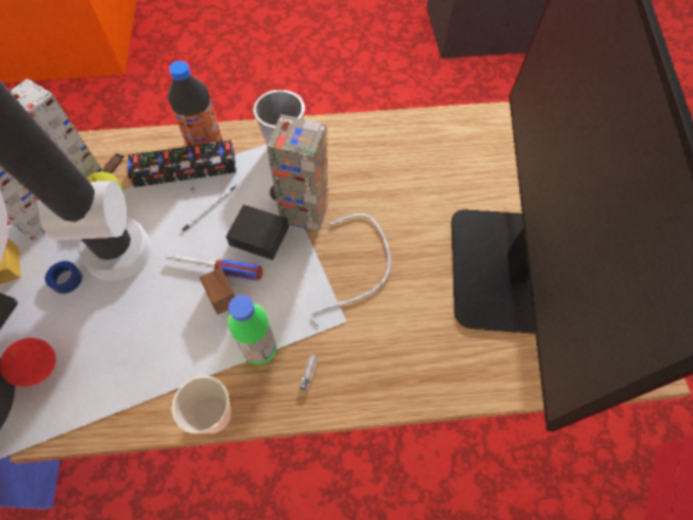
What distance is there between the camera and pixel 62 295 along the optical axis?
79.4 cm

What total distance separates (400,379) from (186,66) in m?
0.596

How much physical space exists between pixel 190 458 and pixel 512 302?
1.079 metres

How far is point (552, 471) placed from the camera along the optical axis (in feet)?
4.716

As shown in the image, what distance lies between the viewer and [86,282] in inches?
31.72

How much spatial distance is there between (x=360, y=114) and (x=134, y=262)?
511mm

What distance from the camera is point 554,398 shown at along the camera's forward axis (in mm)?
587

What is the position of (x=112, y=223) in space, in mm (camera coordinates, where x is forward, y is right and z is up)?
(704, -335, 53)

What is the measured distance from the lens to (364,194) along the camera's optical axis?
2.949ft

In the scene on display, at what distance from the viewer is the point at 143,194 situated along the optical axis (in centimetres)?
88.7

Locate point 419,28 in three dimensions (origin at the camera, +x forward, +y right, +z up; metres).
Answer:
(2.308, 0.338, 1.088)

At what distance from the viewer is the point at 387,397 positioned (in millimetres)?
734

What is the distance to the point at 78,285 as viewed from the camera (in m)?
0.800

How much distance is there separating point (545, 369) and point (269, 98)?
0.622 metres

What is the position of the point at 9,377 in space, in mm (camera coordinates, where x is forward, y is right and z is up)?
(680, -466, -161)

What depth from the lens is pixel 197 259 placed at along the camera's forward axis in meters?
0.811
